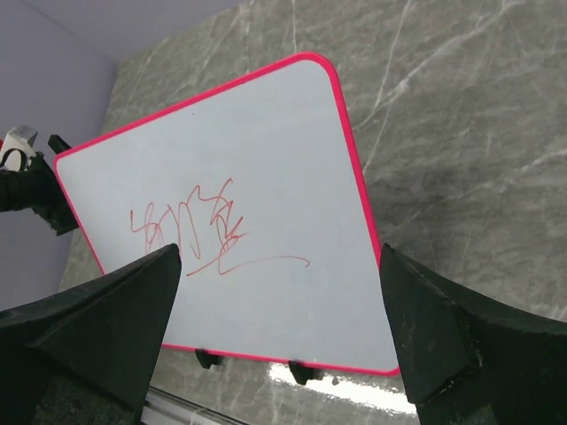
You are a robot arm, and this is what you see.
Query: Looking at this photo, what's the depth of point column 260, row 307? Use a full sentence.
Result: The estimated depth of point column 260, row 307 from the camera is 377mm.
Query: I need the actual distance from point column 275, row 26 to point column 260, row 307, not the on-screen one. Use a full sentence.
Result: In the real scene, point column 275, row 26 and point column 260, row 307 are separated by 480mm, point to point.
Query: What's the depth of point column 311, row 148 in this frame? Use a full sentence.
Result: In this image, the depth of point column 311, row 148 is roughly 278mm.
Query: how far away is point column 311, row 148 from point column 471, row 21
Use a full sentence.
Result: The distance separating point column 471, row 21 and point column 311, row 148 is roughly 296mm.
Query: If you stretched a string from point column 555, row 157 straight to point column 494, row 80, how long would it be? Tell me briefly.
Result: Straight-line distance, point column 555, row 157 to point column 494, row 80: 108mm.
Query: Guess how far point column 471, row 21 is from the lens. Use a full sentence.
Result: From where the picture was taken, point column 471, row 21 is about 410mm away.
